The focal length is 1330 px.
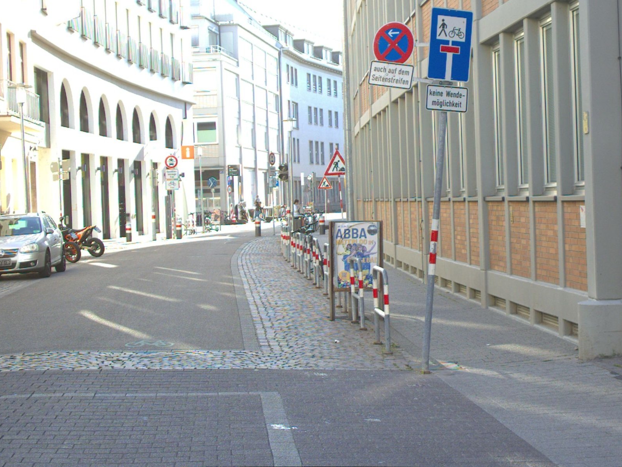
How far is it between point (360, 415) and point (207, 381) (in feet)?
7.09

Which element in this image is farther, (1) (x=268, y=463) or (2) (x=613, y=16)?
(2) (x=613, y=16)

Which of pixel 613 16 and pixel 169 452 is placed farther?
pixel 613 16

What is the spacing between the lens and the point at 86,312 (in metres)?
18.4

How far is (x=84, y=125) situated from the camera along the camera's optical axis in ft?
185

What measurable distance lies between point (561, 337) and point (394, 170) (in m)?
17.3

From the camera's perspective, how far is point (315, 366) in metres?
12.5

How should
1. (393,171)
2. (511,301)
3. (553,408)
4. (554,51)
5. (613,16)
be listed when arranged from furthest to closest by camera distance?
(393,171) → (511,301) → (554,51) → (613,16) → (553,408)

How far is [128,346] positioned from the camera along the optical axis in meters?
14.2

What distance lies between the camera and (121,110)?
211ft

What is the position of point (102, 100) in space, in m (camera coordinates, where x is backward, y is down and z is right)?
(-60.11, -5.95, -9.44)

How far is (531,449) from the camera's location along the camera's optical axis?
823 centimetres

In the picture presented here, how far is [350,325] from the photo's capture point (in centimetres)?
1642

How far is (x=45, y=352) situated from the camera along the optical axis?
13836 mm

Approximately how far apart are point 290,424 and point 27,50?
122 feet

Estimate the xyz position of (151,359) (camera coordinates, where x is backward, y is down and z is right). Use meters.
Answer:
(-12.96, 1.22, -1.55)

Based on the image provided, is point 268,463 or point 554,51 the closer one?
point 268,463

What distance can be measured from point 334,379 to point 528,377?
1.69 m

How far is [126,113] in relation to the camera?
65.0 metres

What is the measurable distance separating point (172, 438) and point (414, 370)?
13.3ft

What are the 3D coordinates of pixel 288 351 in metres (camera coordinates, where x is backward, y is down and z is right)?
(-13.86, 1.22, -0.23)

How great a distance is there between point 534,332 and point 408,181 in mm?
13003

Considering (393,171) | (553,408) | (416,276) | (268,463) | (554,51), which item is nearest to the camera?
(268,463)
